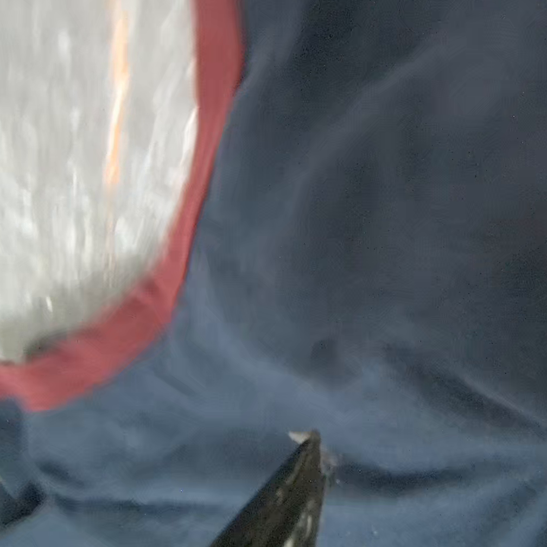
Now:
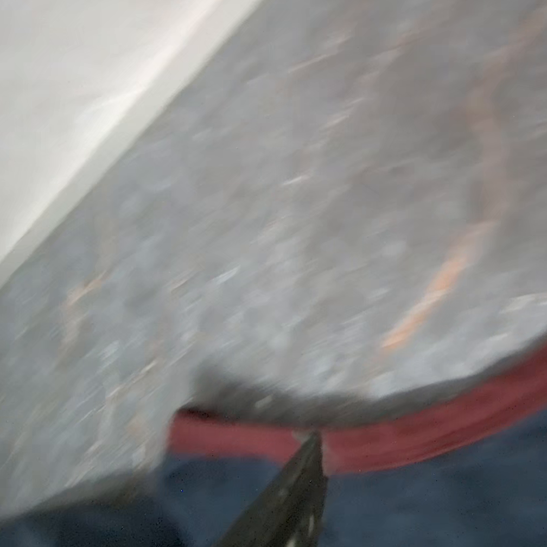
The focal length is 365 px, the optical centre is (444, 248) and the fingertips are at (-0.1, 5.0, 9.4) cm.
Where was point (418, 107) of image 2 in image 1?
out of view
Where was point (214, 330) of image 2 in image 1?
out of view
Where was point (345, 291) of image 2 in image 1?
[51, 130]
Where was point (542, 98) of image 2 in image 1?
out of view
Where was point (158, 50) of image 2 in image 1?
out of view
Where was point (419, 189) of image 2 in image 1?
out of view
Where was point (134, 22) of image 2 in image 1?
out of view
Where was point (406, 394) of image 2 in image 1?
[147, 235]
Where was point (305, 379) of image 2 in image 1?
[64, 263]
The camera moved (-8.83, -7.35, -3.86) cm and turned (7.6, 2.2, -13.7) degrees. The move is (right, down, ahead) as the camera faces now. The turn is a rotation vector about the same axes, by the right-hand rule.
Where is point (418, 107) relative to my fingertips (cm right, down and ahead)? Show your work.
Match in image 1: out of view, so can't triangulate
Depth ≈ 15.2 cm
Right of the camera ≈ -1.1 cm
Down from the camera ≈ -5.5 cm
Offset = (right, down, depth) − fingertips = (-1.1, -5.5, 15.2) − (-0.1, 5.0, 9.4) = (-1.0, -10.5, 5.8) cm
Between the fingers? no
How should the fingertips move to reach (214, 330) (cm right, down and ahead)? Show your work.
Match in image 1: out of view, so can't triangulate
Depth ≈ 19.7 cm
Right of the camera ≈ -12.4 cm
Down from the camera ≈ 4.1 cm
Offset = (right, down, depth) − fingertips = (-12.4, 4.1, 19.7) − (-0.1, 5.0, 9.4) = (-12.3, -0.9, 10.3) cm
Between the fingers? no
